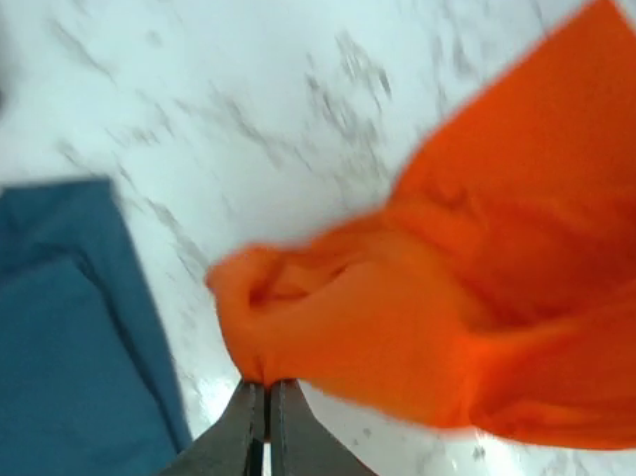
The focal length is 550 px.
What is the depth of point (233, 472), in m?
0.08
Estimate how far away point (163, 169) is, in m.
0.43
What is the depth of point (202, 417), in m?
0.42
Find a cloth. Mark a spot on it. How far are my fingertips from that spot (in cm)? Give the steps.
Where the fingertips would meet: at (268, 381), depth ≈ 14.9 cm
Cloth: at (524, 296), depth ≈ 39.1 cm
Ahead = object depth - fingertip depth = 39.1 - 14.9 = 24.2 cm
Right of the fingertips ≈ 17.9 cm
Down from the fingertips ≈ -3.0 cm
Distance = √(ahead² + right² + down²) = √(24.2² + 17.9² + (-3.0)²) = 30.2 cm
